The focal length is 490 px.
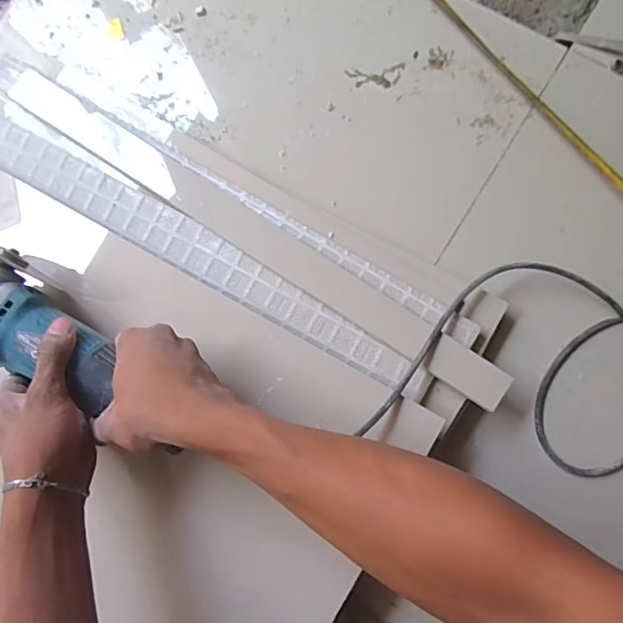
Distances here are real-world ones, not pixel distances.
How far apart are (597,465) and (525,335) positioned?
0.482 ft

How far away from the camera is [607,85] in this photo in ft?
1.766

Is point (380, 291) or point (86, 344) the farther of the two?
point (380, 291)

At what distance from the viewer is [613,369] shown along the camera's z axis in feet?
1.675

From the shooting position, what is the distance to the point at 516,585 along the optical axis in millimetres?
255

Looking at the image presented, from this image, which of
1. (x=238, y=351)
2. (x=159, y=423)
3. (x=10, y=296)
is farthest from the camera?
(x=238, y=351)

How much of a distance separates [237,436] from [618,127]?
50.7cm

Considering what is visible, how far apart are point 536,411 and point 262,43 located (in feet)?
1.652

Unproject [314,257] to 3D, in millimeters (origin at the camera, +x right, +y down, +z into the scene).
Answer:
(3, -54, 501)

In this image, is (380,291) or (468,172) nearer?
(380,291)

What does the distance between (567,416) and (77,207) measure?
21.89 inches

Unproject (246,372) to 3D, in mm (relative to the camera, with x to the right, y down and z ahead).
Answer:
(-62, 58, 461)

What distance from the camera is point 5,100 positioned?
543mm

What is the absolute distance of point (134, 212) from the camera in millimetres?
514

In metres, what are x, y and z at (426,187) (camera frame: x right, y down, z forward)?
(0.125, -0.134, 0.551)

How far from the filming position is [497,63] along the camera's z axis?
0.547m

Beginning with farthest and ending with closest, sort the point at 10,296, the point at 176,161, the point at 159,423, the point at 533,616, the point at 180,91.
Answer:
the point at 180,91 > the point at 176,161 > the point at 10,296 > the point at 159,423 > the point at 533,616

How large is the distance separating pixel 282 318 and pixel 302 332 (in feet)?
0.081

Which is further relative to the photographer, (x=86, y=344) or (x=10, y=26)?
(x=10, y=26)

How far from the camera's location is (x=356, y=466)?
0.300m

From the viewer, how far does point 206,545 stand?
45.5 centimetres

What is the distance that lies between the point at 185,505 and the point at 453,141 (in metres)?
0.470

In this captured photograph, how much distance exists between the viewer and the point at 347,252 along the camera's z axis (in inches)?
19.92
